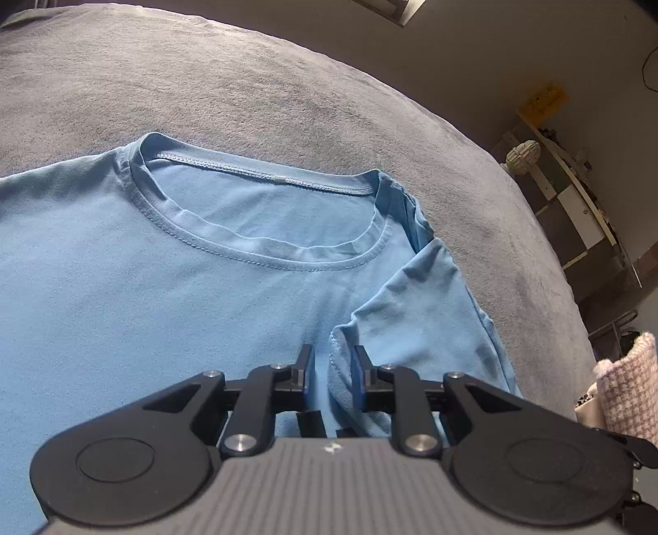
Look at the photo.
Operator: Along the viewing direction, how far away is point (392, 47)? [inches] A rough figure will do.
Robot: 38 in
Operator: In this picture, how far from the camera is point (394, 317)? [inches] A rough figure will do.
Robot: 7 in
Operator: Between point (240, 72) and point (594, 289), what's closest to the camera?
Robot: point (240, 72)
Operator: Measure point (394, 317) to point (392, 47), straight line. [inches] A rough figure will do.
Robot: 50 in
